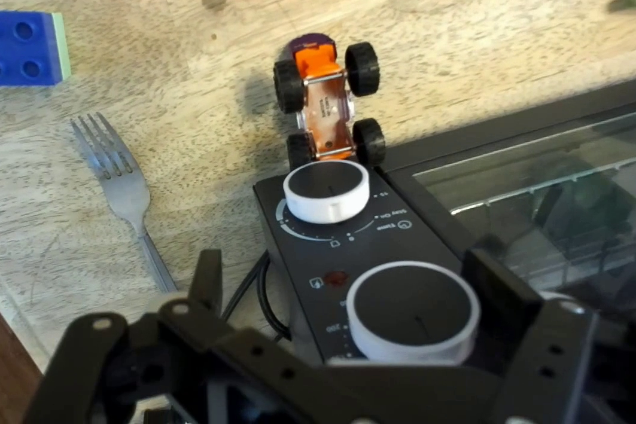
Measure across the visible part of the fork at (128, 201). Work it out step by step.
True size ~ 2.7 cm
Edges: (112, 210), (149, 190)
Size in pixels = sqrt((149 - 112)**2 + (210 - 190)**2) = 42 px
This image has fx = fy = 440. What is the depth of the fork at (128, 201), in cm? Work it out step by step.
Distance from the camera = focal length * true size / size in pixels = 440 * 2.7 / 42 = 28.3 cm
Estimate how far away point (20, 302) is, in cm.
29.9
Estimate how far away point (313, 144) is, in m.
0.25
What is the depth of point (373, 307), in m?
0.15
